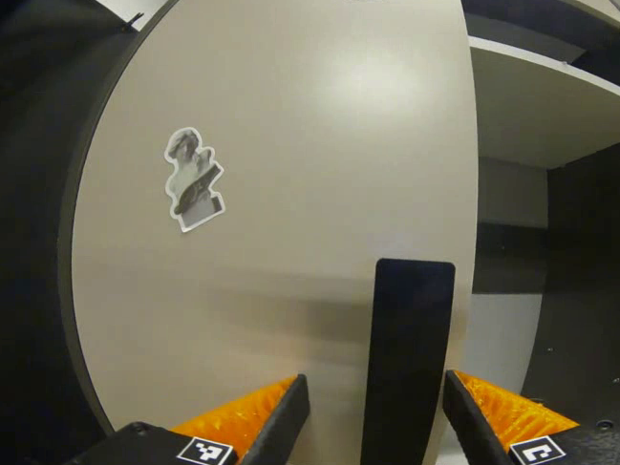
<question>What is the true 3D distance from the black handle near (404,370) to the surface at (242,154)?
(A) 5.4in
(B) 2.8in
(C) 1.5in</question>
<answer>(A)</answer>
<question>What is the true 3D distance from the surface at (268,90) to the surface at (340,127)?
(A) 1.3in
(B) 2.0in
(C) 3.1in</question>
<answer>(B)</answer>
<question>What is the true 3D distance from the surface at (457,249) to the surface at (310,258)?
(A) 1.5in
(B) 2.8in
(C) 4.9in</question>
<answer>(B)</answer>
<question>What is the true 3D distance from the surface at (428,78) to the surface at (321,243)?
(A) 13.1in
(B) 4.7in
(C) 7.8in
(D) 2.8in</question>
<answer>(B)</answer>
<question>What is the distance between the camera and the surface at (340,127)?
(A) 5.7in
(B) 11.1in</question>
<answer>(A)</answer>
